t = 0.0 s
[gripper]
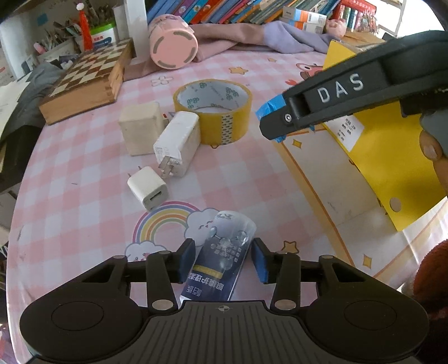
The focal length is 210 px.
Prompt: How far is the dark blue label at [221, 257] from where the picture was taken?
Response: 12.8 centimeters

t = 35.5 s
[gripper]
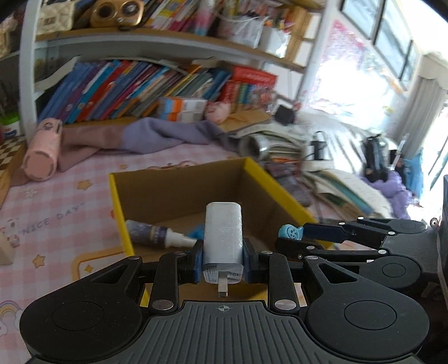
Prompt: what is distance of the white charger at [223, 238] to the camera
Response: 12.9 centimeters

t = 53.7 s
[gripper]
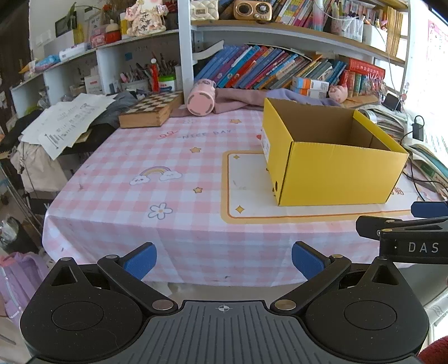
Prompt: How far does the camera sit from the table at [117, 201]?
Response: 34.6 centimeters

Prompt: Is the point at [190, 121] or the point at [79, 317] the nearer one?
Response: the point at [79, 317]

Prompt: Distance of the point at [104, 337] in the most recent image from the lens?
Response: 4.0 centimeters

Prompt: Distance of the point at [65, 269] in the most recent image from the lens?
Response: 7.1 centimeters

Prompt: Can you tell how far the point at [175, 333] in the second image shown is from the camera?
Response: 4.7 centimeters

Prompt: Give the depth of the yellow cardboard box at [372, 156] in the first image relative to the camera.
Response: 19.5 centimeters

